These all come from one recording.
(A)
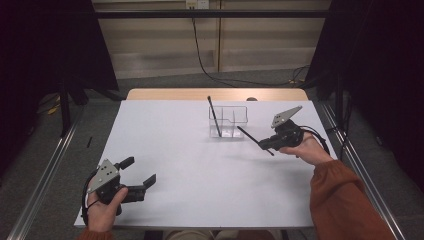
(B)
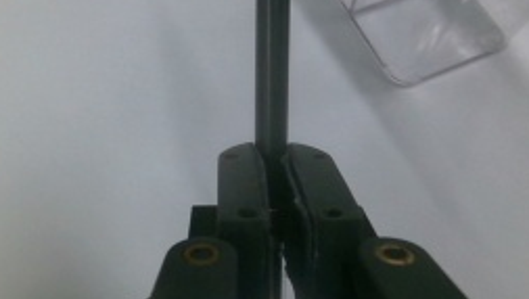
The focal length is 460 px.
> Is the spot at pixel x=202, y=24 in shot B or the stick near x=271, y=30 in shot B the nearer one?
the stick near x=271, y=30 in shot B
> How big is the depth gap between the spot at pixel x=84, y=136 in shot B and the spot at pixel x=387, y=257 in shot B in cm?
approx. 11.4 centimetres
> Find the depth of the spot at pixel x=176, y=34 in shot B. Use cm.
approx. 20.6 centimetres
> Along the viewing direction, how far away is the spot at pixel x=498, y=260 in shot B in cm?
approx. 17.1 centimetres
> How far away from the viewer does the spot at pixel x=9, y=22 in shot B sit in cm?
approx. 20.7 centimetres
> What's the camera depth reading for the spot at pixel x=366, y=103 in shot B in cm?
approx. 19.5 centimetres
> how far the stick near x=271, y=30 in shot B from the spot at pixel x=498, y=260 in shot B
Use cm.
approx. 13.6 centimetres
